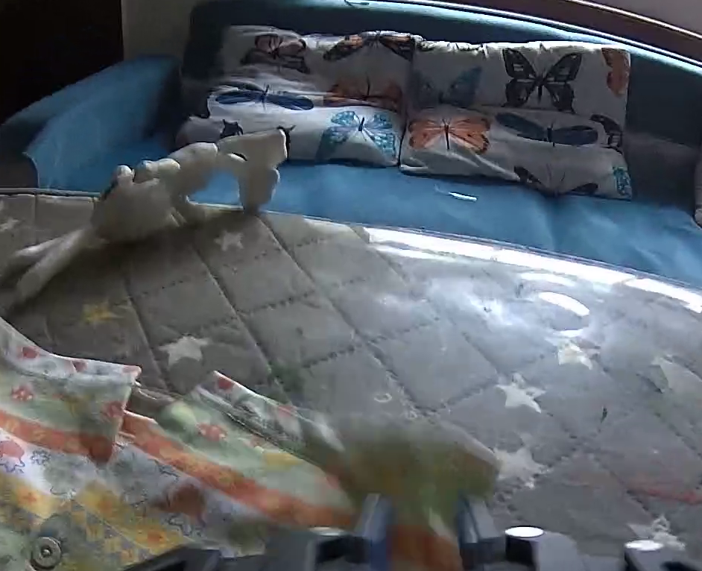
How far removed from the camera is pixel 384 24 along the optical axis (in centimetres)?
147.7

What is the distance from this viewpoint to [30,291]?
12.66 inches

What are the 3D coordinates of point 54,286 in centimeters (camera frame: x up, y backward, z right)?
(0.6, -33.5, -20.1)

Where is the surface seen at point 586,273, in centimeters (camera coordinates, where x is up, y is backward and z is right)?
(1.2, -35.6, 16.1)

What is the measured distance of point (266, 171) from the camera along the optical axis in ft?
1.373

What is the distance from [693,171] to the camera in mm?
1357

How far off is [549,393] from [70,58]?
244.0 cm

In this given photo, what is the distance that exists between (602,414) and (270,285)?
0.205 m

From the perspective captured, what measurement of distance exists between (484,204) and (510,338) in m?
0.929

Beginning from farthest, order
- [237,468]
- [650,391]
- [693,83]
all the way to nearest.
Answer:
1. [693,83]
2. [650,391]
3. [237,468]

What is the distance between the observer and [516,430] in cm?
24.1

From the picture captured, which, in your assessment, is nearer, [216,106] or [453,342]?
[453,342]

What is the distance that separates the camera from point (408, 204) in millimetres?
1159

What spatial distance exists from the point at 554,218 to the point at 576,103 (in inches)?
16.70

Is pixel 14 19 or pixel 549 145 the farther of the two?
pixel 14 19

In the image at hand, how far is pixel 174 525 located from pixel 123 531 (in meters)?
0.022

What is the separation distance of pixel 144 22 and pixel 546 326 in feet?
6.360

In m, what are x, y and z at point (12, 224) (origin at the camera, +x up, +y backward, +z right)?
(0.064, -0.413, -0.294)

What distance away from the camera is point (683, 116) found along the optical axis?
4.368ft

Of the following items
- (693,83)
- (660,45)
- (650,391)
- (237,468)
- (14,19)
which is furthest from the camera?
(14,19)

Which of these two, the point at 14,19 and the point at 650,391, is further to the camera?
the point at 14,19

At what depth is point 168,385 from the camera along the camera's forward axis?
0.265m

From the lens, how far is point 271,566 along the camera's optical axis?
0.261 feet
